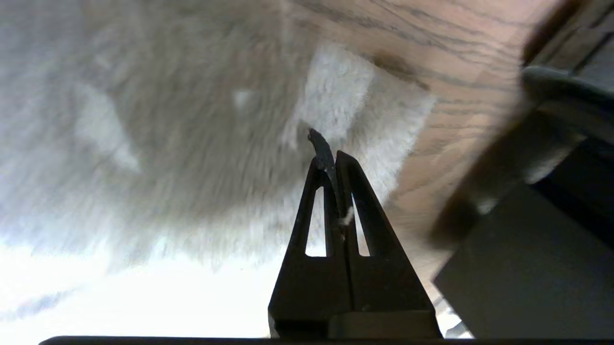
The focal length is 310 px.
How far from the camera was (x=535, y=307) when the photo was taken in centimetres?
23.8

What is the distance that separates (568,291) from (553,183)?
76mm

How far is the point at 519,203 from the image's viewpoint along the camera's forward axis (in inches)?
9.62

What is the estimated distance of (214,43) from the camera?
0.367 feet

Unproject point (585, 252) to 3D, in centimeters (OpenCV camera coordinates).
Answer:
(18.3, 4.8, 20.4)

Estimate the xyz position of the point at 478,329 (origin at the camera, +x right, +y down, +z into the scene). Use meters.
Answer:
(0.159, 0.140, 0.290)

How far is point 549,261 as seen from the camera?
0.226 m

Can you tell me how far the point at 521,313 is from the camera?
24.8 centimetres

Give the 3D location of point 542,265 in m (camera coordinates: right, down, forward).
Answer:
(0.174, 0.065, 0.231)

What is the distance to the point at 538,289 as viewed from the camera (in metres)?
0.234

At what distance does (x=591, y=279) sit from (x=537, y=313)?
0.168 ft

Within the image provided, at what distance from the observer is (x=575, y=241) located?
210mm

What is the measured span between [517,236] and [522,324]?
7.0cm

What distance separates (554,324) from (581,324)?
0.018m

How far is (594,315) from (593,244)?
0.046 metres

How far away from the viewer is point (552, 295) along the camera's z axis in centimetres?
22.4

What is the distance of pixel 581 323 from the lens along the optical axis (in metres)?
0.208
